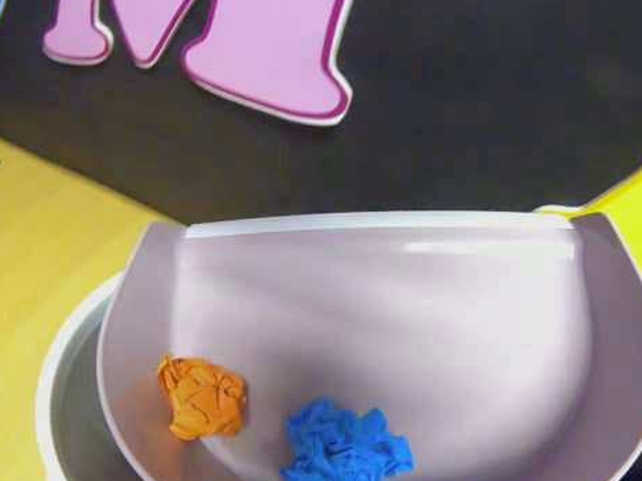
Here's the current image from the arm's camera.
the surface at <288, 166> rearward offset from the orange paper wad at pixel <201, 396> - 24 centimeters.
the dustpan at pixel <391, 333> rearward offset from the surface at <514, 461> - 4 centimeters.
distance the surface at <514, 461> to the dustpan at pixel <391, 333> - 7 centimeters.
